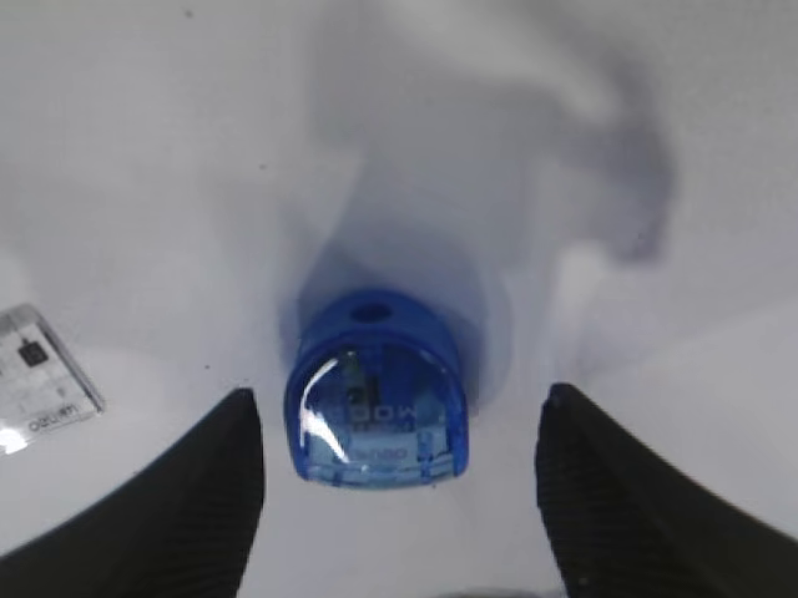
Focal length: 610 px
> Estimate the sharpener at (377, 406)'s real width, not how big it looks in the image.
3.5 centimeters
